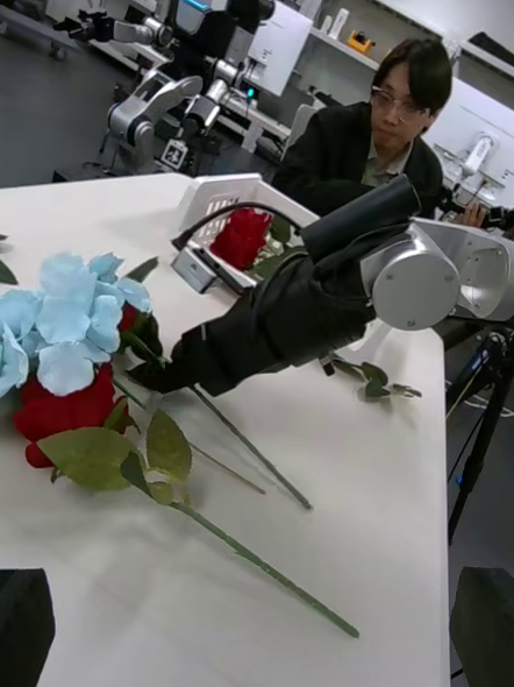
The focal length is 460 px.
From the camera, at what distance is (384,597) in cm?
38.9

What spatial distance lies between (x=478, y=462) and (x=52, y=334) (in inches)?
56.24

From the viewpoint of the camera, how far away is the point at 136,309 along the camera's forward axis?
15.23 inches

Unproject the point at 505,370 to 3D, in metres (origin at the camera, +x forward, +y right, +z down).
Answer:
(1.115, 0.610, 0.067)

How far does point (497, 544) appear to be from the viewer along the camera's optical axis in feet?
5.864

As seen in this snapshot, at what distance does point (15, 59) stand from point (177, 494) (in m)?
5.174

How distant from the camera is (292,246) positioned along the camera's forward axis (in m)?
0.855

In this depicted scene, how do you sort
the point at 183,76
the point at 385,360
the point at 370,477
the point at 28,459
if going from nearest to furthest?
the point at 28,459
the point at 370,477
the point at 385,360
the point at 183,76

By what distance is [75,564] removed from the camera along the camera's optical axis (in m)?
0.297

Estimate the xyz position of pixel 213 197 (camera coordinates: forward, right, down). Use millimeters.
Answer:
(749, -71, -238)

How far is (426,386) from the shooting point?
774 millimetres

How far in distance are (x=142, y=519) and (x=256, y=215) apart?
0.615 m

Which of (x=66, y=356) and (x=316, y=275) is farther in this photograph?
(x=316, y=275)

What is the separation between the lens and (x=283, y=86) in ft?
9.074

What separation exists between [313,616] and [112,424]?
0.214 metres

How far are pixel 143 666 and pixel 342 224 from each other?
1.125 feet

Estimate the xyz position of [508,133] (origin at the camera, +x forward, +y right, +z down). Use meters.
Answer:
(2.259, 1.242, -1.038)

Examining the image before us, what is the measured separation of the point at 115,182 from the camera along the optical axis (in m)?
0.863

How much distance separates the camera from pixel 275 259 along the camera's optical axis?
0.755 m

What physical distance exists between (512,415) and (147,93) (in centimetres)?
271.2

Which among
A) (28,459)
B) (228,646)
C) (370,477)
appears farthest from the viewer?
(370,477)

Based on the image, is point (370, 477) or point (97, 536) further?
point (370, 477)

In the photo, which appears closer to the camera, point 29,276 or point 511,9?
point 29,276
